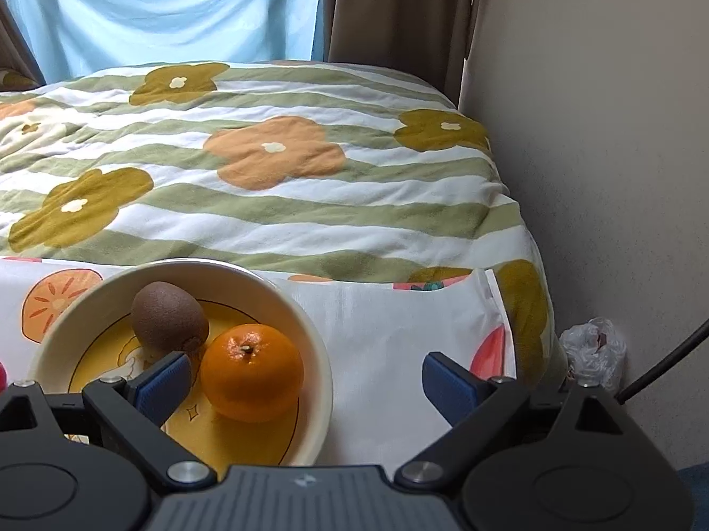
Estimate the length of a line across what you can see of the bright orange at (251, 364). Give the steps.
Actual span ~ 5.9 cm
Endpoints: (251, 323), (251, 424)
Apparent span = 424 - 323 = 101 px
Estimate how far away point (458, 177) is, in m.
0.697
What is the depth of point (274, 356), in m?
0.215
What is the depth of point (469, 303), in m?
0.288
